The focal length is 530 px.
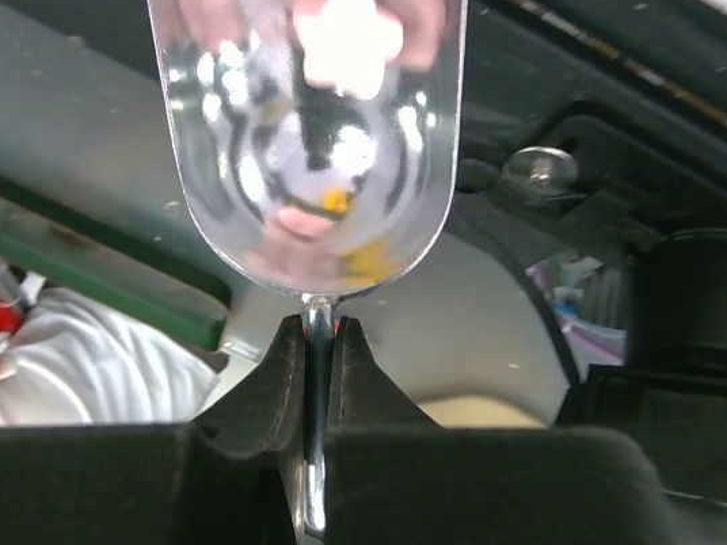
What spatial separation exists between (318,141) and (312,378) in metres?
0.05

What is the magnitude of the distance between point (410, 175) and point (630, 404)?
0.383ft

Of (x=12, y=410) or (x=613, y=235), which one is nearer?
(x=613, y=235)

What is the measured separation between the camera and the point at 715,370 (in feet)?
0.64

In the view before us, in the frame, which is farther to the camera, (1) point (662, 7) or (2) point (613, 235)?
(2) point (613, 235)

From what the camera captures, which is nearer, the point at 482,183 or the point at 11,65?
the point at 482,183

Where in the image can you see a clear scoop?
(305, 105)

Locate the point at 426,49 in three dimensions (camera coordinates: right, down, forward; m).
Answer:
(0.013, -0.045, 0.105)

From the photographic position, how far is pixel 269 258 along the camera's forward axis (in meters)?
0.12

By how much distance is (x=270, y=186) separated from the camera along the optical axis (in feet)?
0.37

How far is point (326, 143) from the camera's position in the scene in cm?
11.0

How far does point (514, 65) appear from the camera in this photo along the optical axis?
198 mm

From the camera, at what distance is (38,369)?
2.599 feet

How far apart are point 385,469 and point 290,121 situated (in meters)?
0.09

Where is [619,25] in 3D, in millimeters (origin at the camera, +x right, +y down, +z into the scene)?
(85, -82, 174)

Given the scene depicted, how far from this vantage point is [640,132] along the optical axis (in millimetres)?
203

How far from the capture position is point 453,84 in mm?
110

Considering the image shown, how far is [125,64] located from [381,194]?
0.22 meters
